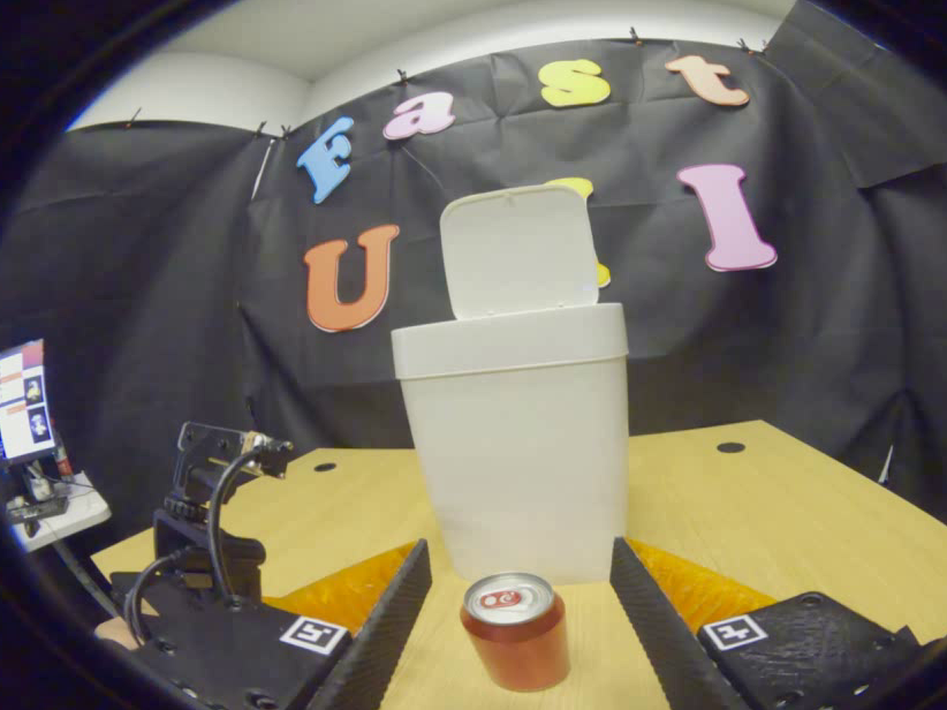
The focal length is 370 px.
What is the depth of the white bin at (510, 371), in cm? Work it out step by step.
Actual span ≈ 17.4 cm
Edges: (405, 400), (625, 378)
Apparent span = √((625 − 405)² + (400 − 378)²) = 221 px
Distance from the camera = focal length × actual span ÷ apparent span = 370 × 17.4 ÷ 221 = 29.1 cm
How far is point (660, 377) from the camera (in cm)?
72.8
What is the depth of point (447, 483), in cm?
30.5
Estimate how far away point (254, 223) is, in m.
0.86
